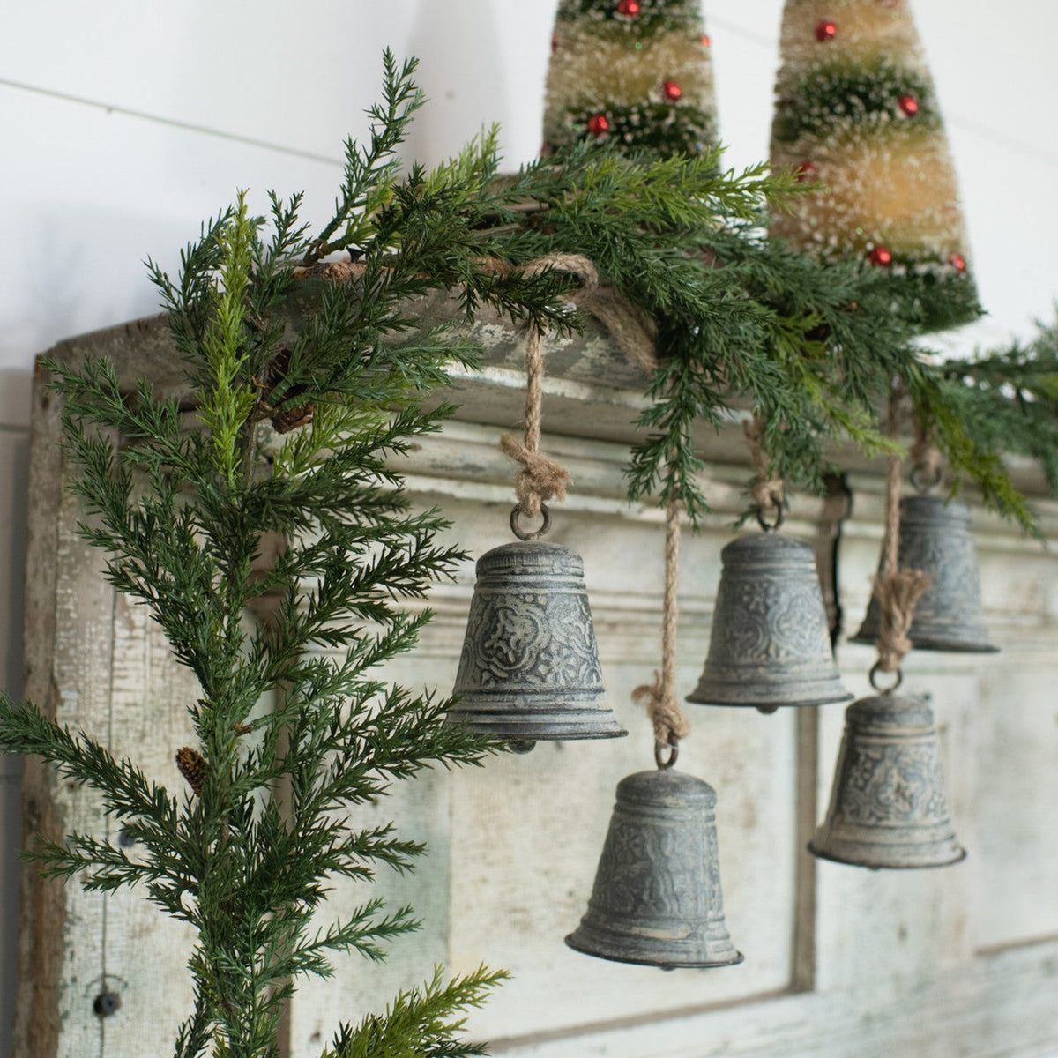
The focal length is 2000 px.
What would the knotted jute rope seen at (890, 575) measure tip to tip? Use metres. 0.122 metres
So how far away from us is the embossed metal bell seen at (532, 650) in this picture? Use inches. 27.5 inches
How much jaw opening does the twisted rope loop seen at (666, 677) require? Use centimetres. 0.5 centimetres
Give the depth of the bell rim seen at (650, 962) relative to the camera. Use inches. 29.3 inches
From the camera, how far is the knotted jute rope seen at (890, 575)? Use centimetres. 86.9 centimetres
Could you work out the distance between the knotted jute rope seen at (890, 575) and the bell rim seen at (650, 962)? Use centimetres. 21.9 centimetres
